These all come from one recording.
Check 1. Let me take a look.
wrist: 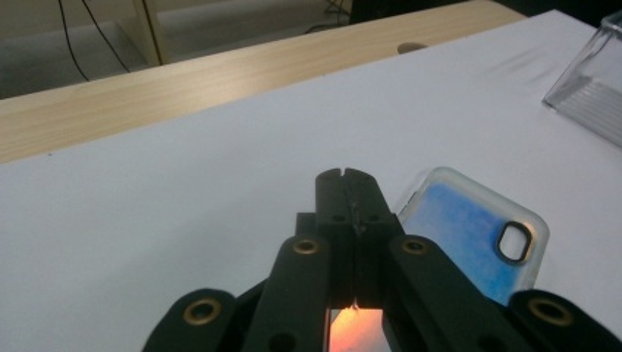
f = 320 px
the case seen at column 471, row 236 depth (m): 0.186
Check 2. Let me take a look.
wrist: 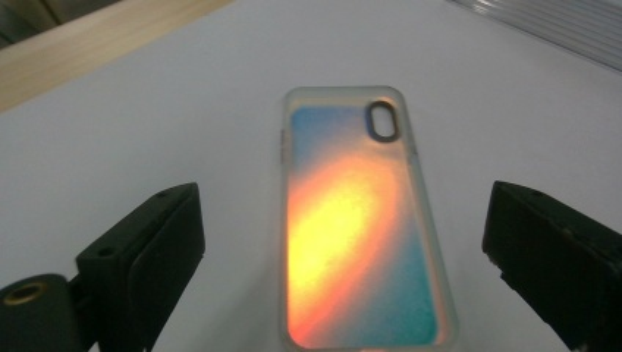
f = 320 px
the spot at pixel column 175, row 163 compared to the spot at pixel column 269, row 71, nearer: spot at pixel column 175, row 163
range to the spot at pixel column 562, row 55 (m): 0.239
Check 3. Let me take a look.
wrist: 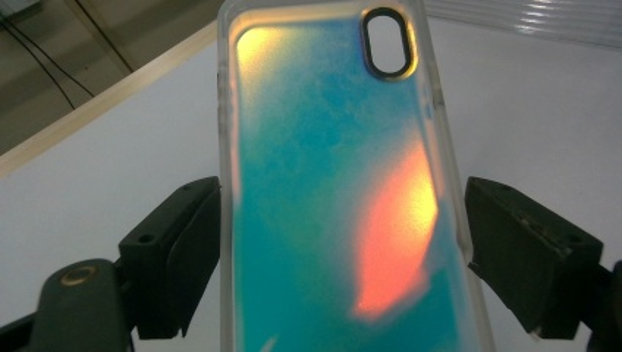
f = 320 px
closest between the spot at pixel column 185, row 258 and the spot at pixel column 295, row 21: spot at pixel column 185, row 258
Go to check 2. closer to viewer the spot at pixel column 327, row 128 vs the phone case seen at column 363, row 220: phone case seen at column 363, row 220
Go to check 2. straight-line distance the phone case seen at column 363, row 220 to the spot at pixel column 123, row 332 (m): 0.120
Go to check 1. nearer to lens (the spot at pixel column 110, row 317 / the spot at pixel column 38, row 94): spot at pixel column 110, row 317
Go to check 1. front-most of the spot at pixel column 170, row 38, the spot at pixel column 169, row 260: spot at pixel column 169, row 260
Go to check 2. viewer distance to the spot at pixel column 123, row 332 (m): 0.061
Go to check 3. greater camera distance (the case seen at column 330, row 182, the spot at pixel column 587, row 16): spot at pixel column 587, row 16
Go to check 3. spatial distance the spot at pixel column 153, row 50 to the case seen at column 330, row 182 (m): 1.547
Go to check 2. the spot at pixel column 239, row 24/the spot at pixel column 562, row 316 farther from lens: spot at pixel column 239, row 24
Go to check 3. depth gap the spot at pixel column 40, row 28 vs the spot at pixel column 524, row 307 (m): 0.994
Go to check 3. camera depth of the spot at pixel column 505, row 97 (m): 0.215
